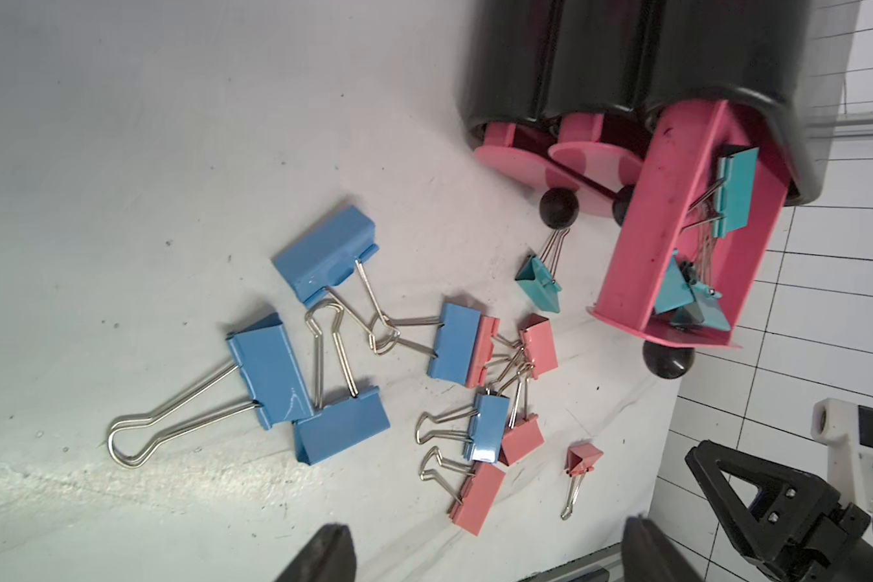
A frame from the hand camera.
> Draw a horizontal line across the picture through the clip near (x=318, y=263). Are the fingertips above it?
no
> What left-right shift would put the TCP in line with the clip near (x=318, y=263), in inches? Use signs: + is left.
+3.1
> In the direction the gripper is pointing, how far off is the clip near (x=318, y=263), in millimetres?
146
